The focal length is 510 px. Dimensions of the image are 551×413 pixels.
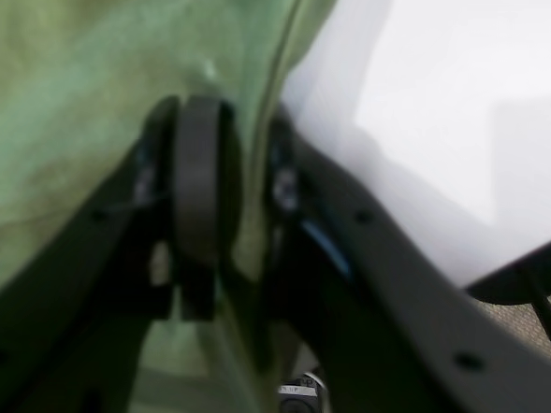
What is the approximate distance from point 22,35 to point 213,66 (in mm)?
48

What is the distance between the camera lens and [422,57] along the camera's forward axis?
11.0 centimetres

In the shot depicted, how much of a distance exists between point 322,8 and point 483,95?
0.125 feet

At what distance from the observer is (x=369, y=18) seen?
0.11m

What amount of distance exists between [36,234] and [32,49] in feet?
0.15

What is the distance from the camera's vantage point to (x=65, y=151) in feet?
0.38

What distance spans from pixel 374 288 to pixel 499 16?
0.07 m

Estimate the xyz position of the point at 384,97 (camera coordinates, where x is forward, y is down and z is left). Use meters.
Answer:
(0.114, -0.024, -0.024)

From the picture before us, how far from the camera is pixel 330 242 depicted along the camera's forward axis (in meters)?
0.08

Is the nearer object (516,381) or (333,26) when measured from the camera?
(516,381)

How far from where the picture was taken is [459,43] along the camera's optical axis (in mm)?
108

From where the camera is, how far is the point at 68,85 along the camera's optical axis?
0.373ft

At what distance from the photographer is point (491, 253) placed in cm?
12.1

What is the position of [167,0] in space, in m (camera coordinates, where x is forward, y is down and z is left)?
(0.105, -0.044, 0.023)

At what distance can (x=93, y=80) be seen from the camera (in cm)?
11.1

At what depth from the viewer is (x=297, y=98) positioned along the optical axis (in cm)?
11.4

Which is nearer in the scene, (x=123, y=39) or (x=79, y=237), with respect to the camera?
(x=79, y=237)

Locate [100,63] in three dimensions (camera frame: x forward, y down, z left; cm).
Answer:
(11.1, -3.2, 4.0)

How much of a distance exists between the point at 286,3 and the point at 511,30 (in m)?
0.04

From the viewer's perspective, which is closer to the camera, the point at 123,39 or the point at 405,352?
the point at 405,352
